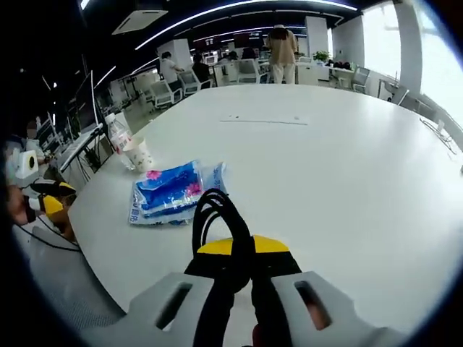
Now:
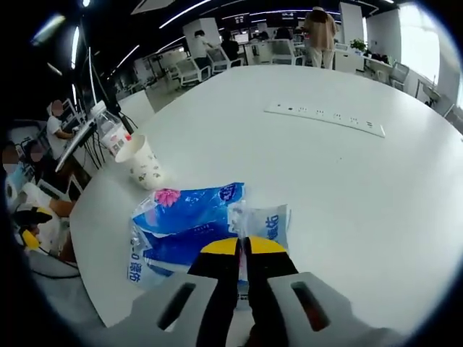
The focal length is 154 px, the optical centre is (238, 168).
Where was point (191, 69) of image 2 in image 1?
[164, 91]
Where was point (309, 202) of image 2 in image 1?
[241, 162]
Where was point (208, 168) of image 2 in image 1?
[182, 155]
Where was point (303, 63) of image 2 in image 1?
[267, 80]
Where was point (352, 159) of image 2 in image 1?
[274, 139]
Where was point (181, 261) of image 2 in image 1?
[167, 195]
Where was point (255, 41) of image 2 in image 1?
[225, 61]
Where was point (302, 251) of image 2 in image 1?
[236, 184]
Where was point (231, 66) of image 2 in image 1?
[201, 87]
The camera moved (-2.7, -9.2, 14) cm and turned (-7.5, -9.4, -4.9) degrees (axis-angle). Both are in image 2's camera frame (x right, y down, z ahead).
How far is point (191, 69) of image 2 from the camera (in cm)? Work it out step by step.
Match in image 1: (164, 91)
Lens distortion: too large to triangulate
Depth by eye ~ 239.6 cm
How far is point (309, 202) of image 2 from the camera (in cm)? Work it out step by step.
Match in image 1: (241, 162)
Lens distortion: too large to triangulate
Depth by eye ~ 16.9 cm
